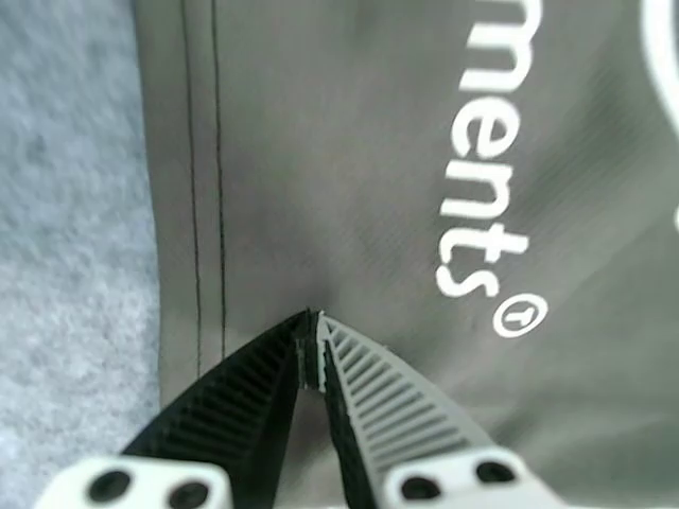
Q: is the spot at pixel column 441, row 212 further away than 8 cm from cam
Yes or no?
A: yes
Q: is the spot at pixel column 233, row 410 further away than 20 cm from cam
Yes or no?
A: no
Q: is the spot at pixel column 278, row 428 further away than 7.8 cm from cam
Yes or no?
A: yes
